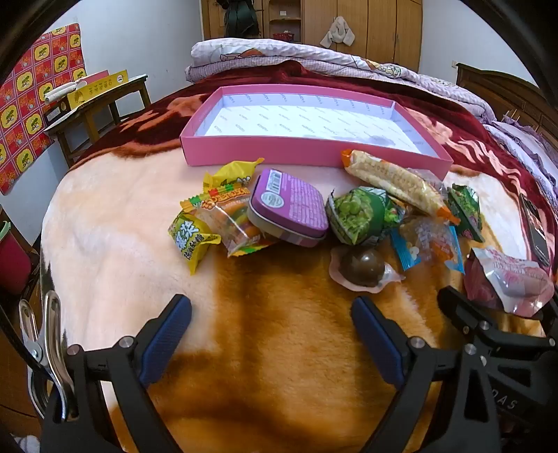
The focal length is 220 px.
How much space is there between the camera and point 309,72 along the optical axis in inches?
25.00

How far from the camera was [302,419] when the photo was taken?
74 millimetres

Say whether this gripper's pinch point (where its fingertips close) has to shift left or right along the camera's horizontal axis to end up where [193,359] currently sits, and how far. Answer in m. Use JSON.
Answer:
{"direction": "left", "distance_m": 0.040}

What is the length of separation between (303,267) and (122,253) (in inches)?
5.14

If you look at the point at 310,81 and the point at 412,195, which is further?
the point at 310,81

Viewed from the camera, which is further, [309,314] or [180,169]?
[180,169]

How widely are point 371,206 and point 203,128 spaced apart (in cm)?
20.2

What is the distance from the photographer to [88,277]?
12.3 centimetres

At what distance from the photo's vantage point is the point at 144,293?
0.376 ft

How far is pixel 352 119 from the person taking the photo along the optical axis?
0.252 m

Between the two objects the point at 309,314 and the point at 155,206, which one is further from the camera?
the point at 155,206

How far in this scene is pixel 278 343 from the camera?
0.100 meters

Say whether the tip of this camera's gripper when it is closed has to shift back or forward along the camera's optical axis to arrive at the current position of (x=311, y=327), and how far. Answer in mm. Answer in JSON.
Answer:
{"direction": "back", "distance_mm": 26}

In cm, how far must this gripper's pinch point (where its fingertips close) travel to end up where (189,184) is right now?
11.5

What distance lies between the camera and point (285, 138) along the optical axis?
6.22 inches

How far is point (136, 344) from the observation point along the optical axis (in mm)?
66

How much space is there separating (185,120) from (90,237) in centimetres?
20.5

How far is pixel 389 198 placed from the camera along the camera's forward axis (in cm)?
12.1

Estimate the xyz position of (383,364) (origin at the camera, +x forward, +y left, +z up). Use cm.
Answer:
(6.8, -4.7, -5.2)

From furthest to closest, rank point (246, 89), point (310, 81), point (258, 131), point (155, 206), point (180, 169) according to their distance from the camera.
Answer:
point (310, 81), point (246, 89), point (258, 131), point (180, 169), point (155, 206)

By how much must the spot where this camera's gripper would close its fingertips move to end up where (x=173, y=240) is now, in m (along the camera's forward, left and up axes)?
(0.008, 0.067, 0.033)

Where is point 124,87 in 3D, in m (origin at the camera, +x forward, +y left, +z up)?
(0.772, 0.829, 0.861)

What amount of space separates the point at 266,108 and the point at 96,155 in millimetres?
278

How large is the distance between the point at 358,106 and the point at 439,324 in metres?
0.308

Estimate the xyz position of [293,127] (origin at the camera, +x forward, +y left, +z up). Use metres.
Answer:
(0.229, -0.028, 0.133)

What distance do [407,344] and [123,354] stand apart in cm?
11.0

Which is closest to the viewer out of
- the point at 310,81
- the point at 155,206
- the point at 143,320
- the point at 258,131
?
the point at 143,320
